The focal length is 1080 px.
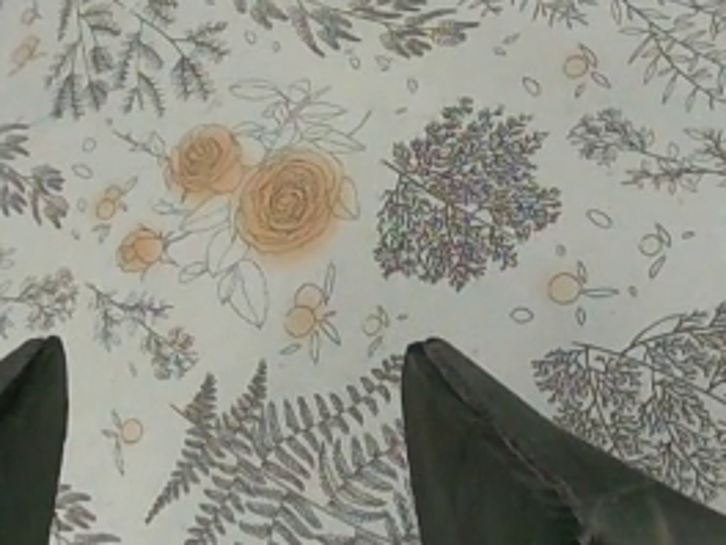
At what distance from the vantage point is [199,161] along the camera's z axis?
1.240ft

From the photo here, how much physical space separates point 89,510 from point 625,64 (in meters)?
0.215

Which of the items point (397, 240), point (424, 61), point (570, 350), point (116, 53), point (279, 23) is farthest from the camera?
point (116, 53)

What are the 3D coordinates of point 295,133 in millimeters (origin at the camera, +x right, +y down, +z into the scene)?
(-23, -47, 365)

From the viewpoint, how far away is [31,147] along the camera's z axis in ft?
1.361

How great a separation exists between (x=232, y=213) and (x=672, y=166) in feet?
0.462

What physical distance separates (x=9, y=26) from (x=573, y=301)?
28.0cm

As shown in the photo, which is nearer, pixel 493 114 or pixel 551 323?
pixel 551 323

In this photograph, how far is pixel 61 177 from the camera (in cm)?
40.2

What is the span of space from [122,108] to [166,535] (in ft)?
0.542

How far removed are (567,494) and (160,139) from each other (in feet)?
1.043

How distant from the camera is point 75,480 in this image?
1.136ft

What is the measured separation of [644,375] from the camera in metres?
0.290

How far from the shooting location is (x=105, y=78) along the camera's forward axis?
414mm

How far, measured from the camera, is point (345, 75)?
36.7 centimetres

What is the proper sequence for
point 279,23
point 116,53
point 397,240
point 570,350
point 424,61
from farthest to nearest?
1. point 116,53
2. point 279,23
3. point 424,61
4. point 397,240
5. point 570,350

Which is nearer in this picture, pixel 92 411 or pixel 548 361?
pixel 548 361

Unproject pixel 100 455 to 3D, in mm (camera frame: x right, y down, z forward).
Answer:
(-86, 59, 346)

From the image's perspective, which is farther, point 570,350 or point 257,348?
point 257,348

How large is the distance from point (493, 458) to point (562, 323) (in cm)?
20.7

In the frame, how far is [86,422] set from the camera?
0.353 metres

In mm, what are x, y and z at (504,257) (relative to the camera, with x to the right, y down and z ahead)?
(40, -5, 318)

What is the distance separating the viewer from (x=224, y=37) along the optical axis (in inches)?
15.63
